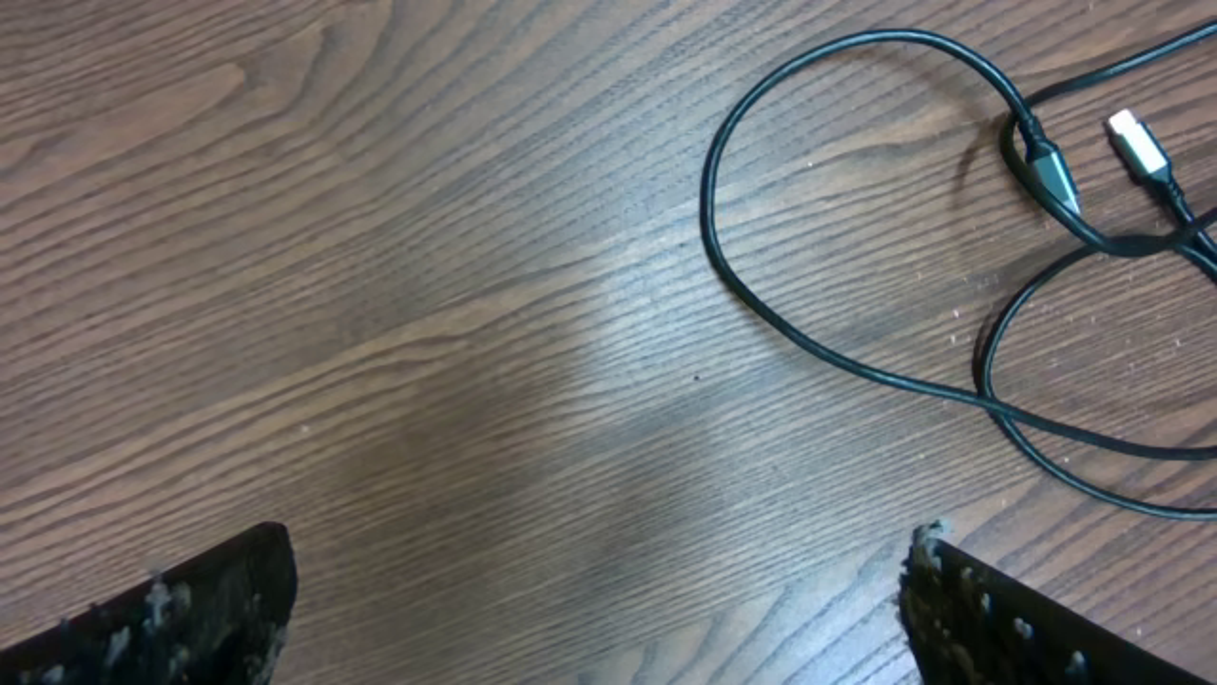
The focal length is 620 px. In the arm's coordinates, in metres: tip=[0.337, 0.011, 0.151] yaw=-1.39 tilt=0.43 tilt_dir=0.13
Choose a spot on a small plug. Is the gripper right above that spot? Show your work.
Small plug: at (1138, 149)
Going straight down, the gripper lands at: (599, 418)
Gap right in the picture ≈ 0.219 m
Gap up in the picture ≈ 0.113 m
Picture right, in the arm's axes = (cos(yaw), sin(yaw)) = (cos(-1.39), sin(-1.39)) = (0.180, -0.984)
Picture up, in the arm's axes = (-sin(yaw), cos(yaw)) = (0.984, 0.180)
Move = gap right × picture right + gap up × picture up = 0.219 × (0.180, -0.984) + 0.113 × (0.984, 0.180) = (0.151, -0.195) m
Goal = tip + move = (0.337, 0.011) + (0.151, -0.195) = (0.488, -0.184) m
Distance to move = √(0.151² + (-0.195)²) = 0.247 m
Lined up (within 0.02 m)? 0.247 ≥ 0.02, so no
